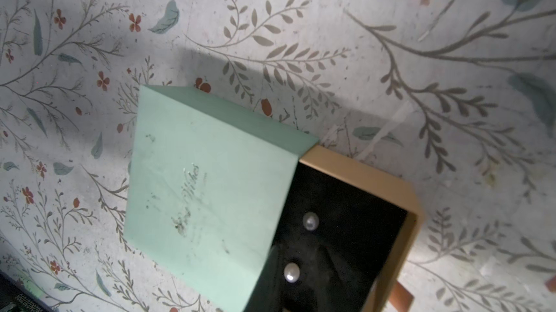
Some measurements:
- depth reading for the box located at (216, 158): 101 mm.
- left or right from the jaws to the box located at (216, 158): Left.
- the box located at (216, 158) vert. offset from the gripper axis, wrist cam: Up: 34 mm.
